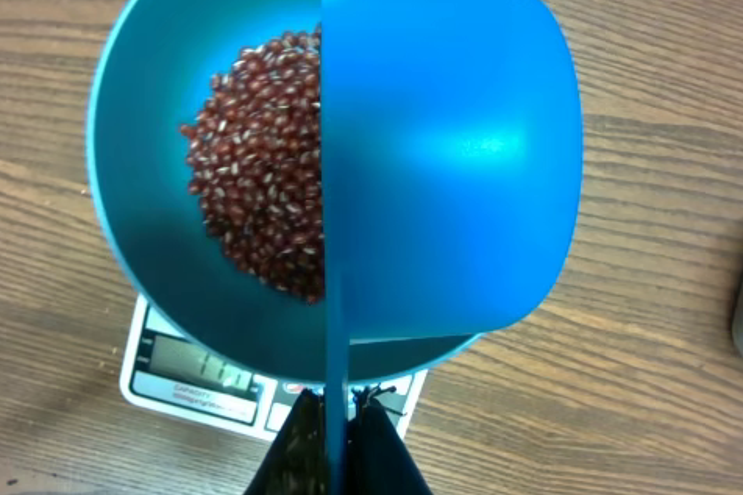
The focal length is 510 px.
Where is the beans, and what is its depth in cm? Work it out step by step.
Position in the image: (255, 163)
Opposite edges: (250, 46), (253, 274)
Span in pixels = √((253 - 250)² + (274 - 46)²) = 228 px
Physical span ≈ 10.0 cm
Distance from the camera = focal length × physical span / span in pixels = 510 × 10.0 / 228 = 22.4 cm
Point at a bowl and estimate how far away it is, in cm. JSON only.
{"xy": [130, 178], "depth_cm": 18.4}
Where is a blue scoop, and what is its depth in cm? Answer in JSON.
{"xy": [450, 163], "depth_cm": 8.7}
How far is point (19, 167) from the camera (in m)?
0.264
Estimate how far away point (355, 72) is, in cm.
8.5
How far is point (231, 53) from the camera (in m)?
0.219
